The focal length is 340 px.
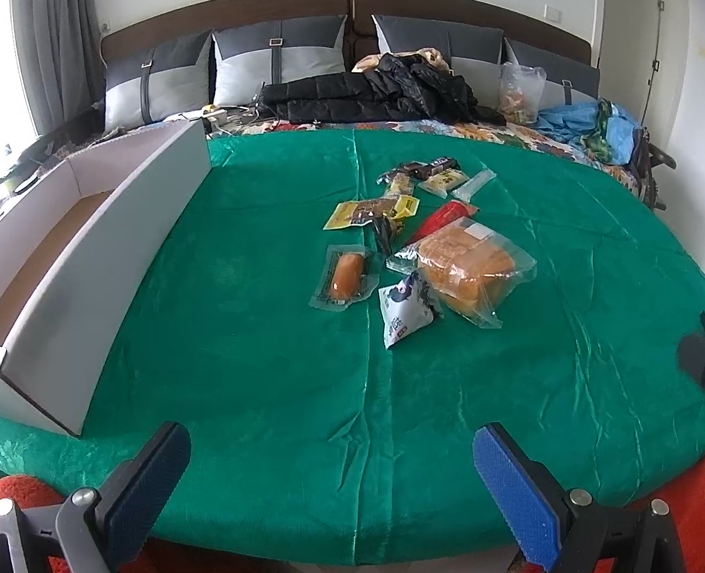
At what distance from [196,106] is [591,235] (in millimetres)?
1433

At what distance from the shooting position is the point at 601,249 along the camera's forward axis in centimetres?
40.0

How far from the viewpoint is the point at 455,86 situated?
3.073ft

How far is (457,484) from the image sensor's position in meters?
0.183

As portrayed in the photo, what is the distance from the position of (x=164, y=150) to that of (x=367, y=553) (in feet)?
1.502

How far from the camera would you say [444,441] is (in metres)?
0.206

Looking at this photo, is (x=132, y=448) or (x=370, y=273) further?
(x=370, y=273)

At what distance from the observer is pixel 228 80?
3.686ft

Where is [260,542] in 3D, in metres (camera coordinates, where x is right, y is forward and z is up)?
(-0.054, 0.154, -0.153)

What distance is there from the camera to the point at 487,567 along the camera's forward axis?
1.633ft

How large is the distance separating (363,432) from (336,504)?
0.053 m

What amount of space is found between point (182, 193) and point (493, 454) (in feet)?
1.538

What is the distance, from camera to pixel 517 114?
1.165 metres

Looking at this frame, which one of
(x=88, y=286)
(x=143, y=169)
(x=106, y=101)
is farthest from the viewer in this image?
(x=106, y=101)

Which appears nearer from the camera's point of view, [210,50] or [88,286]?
[88,286]

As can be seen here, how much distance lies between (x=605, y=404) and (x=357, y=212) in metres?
0.328

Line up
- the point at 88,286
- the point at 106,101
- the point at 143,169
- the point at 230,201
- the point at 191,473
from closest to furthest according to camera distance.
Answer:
the point at 191,473, the point at 88,286, the point at 143,169, the point at 230,201, the point at 106,101

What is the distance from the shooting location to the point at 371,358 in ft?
0.839

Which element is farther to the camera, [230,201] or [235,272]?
[230,201]

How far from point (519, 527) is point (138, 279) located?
37.3 cm

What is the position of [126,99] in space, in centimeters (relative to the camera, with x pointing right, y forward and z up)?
(-96.1, 106.7, 87.5)

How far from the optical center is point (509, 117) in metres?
1.178

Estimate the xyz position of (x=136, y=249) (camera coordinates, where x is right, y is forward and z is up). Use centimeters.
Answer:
(-22.6, 30.1, 4.6)
